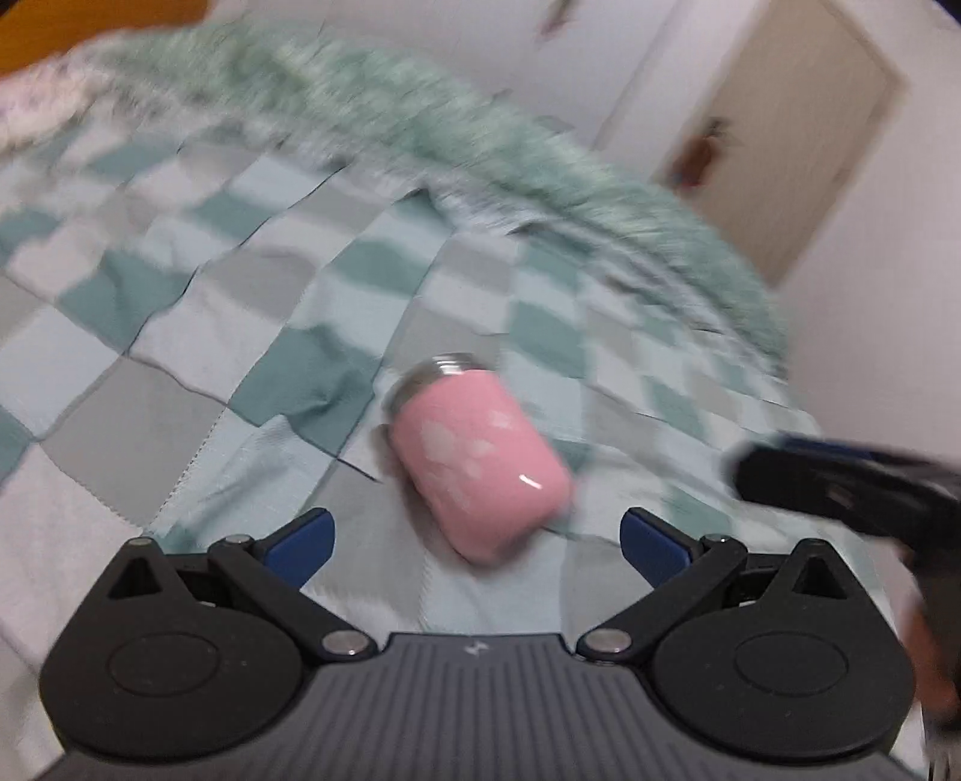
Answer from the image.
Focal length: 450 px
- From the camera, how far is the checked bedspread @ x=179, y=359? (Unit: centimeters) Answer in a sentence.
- The estimated depth of the checked bedspread @ x=179, y=359 from the camera is 25.9 centimeters.
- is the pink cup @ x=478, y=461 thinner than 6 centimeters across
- nope
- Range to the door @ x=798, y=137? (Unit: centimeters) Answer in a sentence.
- The door @ x=798, y=137 sits 140.2 centimeters from the camera.
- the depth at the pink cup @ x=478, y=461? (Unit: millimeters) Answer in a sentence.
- The z-distance from the camera to the pink cup @ x=478, y=461 is 243 millimeters.
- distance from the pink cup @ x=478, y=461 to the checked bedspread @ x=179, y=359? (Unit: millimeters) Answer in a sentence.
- The 3D distance between the pink cup @ x=478, y=461 and the checked bedspread @ x=179, y=359 comes to 216 millimeters.
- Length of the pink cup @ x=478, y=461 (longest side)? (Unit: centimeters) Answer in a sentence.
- At full length, the pink cup @ x=478, y=461 measures close to 12.2 centimeters.
